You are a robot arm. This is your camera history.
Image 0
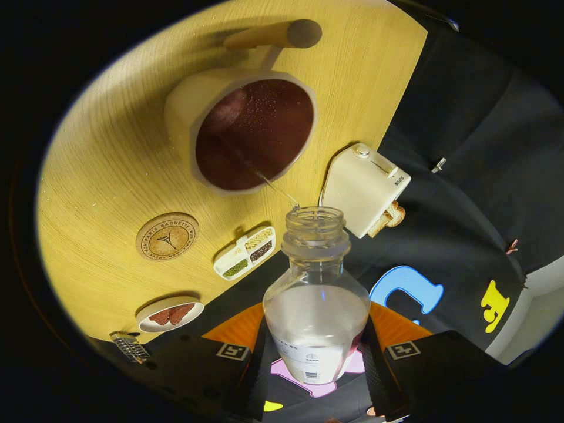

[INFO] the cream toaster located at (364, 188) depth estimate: 34.8 cm
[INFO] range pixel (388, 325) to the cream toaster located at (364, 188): 31.4 cm
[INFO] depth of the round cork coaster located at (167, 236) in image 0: 20.2 cm
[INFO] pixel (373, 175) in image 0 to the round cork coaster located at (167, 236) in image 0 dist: 36.2 cm
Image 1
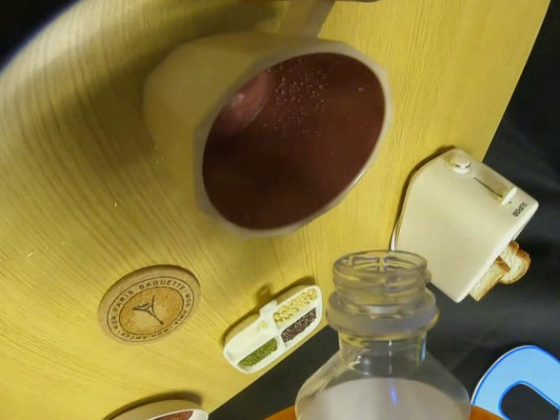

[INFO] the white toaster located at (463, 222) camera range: 32.4 cm
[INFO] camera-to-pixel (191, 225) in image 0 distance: 23.4 cm
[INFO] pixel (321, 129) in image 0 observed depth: 29.6 cm
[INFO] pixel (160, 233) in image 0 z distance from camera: 18.9 cm
